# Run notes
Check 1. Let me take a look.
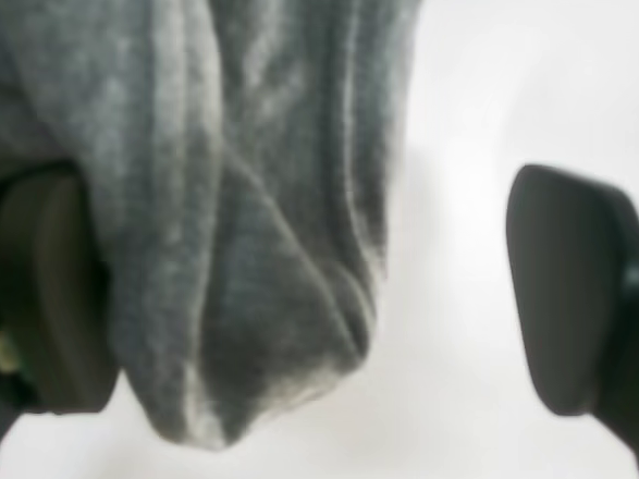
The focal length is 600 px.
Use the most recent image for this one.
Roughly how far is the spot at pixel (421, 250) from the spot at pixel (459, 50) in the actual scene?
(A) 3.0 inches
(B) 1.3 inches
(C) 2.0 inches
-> (C) 2.0 inches
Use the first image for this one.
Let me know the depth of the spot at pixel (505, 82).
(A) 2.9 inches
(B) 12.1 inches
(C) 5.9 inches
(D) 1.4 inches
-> (C) 5.9 inches
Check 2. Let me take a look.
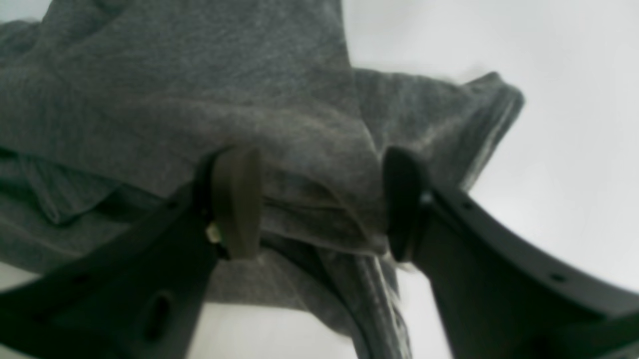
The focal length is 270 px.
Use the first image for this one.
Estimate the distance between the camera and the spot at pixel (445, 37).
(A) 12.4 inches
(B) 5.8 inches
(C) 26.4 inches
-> (B) 5.8 inches
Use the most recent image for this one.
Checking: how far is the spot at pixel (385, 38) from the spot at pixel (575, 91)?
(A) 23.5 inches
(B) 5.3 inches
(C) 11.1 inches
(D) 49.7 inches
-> (B) 5.3 inches
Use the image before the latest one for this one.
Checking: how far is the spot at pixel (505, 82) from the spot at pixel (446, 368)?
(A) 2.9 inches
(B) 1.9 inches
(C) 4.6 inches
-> (A) 2.9 inches
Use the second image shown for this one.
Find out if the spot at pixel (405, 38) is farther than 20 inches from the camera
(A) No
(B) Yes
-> (A) No
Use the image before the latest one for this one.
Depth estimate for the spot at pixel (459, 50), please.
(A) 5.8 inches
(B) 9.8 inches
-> (A) 5.8 inches
